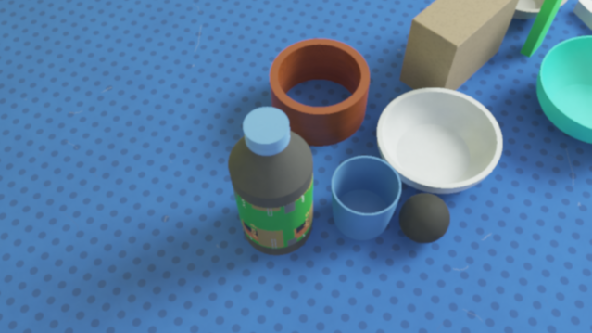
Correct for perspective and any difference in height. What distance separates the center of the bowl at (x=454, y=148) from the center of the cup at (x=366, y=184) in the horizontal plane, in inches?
3.7
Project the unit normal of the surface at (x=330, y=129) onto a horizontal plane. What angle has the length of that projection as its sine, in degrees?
90
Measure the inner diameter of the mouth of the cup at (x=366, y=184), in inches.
2.1
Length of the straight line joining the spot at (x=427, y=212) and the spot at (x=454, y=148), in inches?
4.1
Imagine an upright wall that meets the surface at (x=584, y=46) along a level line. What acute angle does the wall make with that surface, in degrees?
11
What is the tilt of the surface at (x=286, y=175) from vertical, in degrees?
33
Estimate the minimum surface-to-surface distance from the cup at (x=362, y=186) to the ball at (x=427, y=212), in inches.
0.2
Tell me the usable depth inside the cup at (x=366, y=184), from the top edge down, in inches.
1.8
